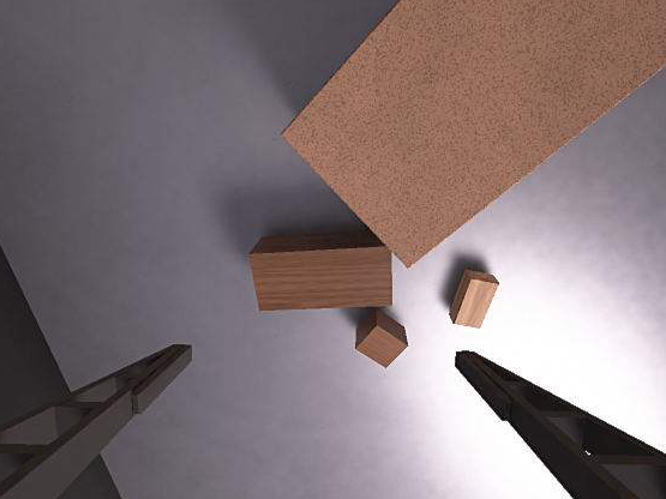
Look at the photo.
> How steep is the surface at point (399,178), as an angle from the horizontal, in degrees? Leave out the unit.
0
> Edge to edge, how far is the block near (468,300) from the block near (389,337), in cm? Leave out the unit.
4
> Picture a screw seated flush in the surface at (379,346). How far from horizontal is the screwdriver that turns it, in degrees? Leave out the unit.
90
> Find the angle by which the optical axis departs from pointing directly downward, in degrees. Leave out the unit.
21
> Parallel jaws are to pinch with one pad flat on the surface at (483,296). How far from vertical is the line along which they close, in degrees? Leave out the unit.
0
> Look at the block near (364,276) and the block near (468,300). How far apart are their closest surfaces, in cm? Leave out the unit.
6
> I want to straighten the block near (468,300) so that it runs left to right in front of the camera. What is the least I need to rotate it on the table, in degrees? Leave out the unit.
80
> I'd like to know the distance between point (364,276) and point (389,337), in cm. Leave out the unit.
7
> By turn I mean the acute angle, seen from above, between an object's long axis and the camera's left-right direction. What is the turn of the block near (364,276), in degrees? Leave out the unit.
5
